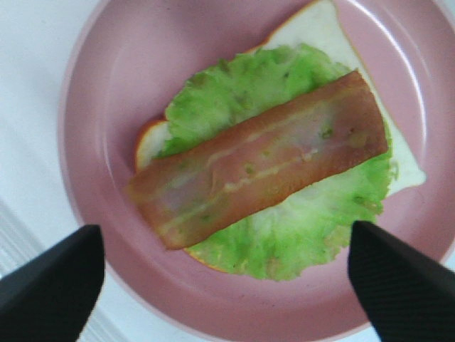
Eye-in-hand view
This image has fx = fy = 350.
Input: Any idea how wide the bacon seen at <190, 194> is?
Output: Around 42 mm
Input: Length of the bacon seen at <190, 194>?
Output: Around 121 mm
